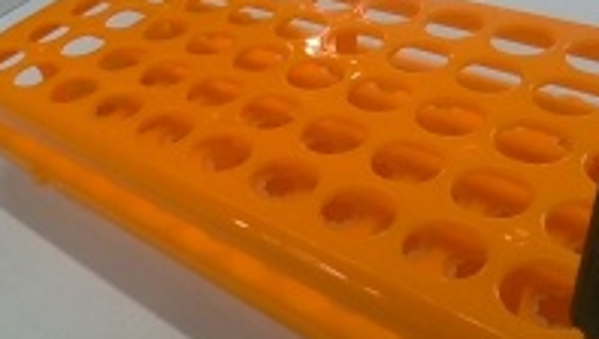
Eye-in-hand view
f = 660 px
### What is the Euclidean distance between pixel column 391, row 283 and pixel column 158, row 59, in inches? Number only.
4.9

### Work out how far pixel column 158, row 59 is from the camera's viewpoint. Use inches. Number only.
8.9

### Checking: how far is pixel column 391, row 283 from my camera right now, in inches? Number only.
5.7

